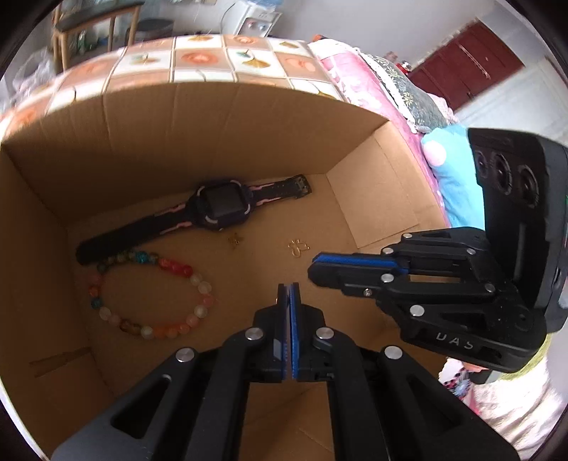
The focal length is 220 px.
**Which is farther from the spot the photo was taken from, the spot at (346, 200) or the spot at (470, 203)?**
The spot at (470, 203).

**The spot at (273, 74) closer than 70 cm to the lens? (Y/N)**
Y.

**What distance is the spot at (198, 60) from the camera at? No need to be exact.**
25 cm.

